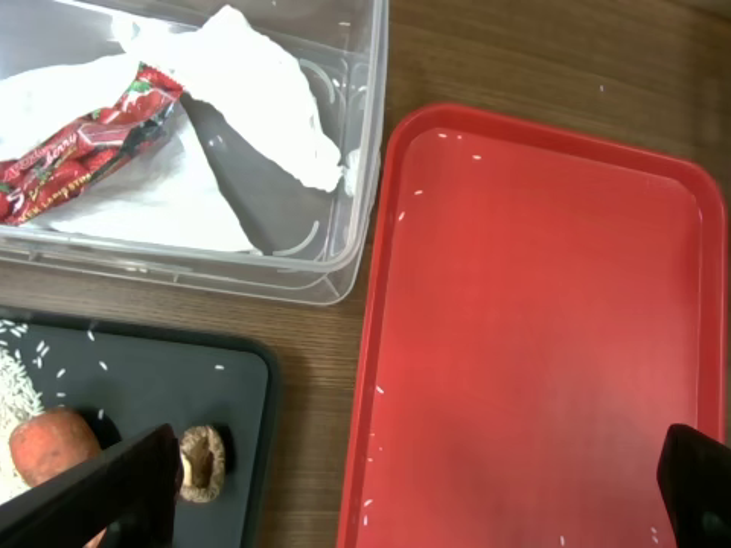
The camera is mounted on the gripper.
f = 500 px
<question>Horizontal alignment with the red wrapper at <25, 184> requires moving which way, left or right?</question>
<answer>left</answer>
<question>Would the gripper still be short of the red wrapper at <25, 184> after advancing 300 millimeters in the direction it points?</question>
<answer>nope</answer>
